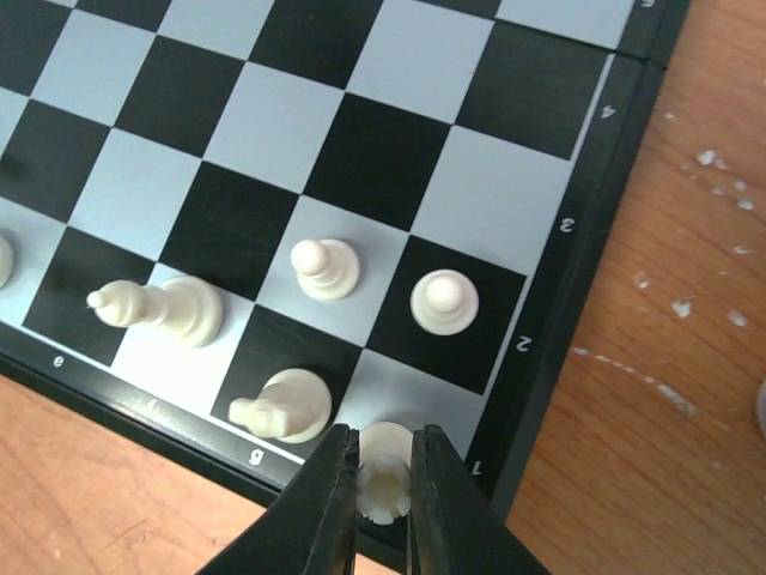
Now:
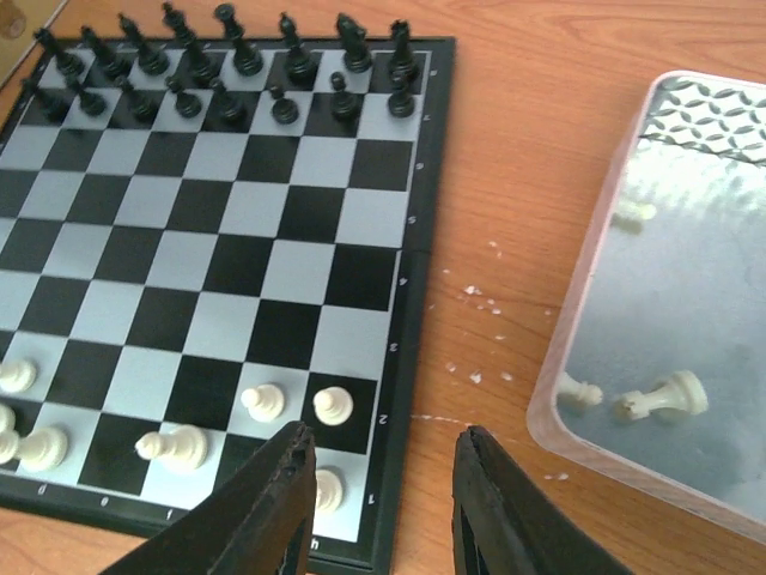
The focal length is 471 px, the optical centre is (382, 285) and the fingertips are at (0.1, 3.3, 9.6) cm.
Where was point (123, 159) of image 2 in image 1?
out of view
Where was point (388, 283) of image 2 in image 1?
[580, 109]
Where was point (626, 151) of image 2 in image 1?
out of view
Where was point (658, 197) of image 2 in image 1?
out of view
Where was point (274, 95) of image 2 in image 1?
out of view
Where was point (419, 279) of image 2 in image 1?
[636, 114]
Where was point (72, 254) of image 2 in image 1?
out of view
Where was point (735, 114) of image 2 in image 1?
out of view
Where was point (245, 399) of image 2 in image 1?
[297, 257]
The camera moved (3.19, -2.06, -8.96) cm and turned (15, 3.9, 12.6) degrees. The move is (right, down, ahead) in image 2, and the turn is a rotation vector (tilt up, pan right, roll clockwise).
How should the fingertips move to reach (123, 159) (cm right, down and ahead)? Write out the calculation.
Match in image 1: out of view, so can't triangulate
Depth ~ 27.0 cm
Right of the camera ~ -15.0 cm
Down from the camera ~ -7.3 cm
From the fingertips = (right, down, depth) - fingertips = (-15.0, -7.3, 27.0) - (0.1, 3.3, 9.6) = (-15.1, -10.6, 17.4) cm
If I closed now, would that point be between the fingertips? no
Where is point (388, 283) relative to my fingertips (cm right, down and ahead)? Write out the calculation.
Match in image 1: (580, 109)
Lens distortion: small
With the camera's turn undone = (580, 109) rotated by (-15, -3.9, -12.6) degrees = (505, 210)
Disparity in x = 505 - 388 = 117 px
Pixels from centre = 505 - 382 = 123 px
Depth = (focal length * move right - pixels from centre * move ahead) / disparity = (471 * 3.19 - 123 * (-8.96)) / 117 = (1502.49 - (-1102.08)) / 117 = 2604.57 / 117 = 22.3 cm
Right of the camera = (x - centre x) * depth / focal length = (388 - 382) * 22.3 / 471 = 0.3 cm
Down from the camera = (y - centre y) * depth / focal length = (283 - 285) * 22.3 / 471 = -0.1 cm
From the fingertips = (right, down, depth) - fingertips = (0.3, -0.1, 22.3) - (0.1, 3.3, 9.6) = (0.2, -3.4, 12.7) cm
If I closed now, would that point be between the fingertips? no
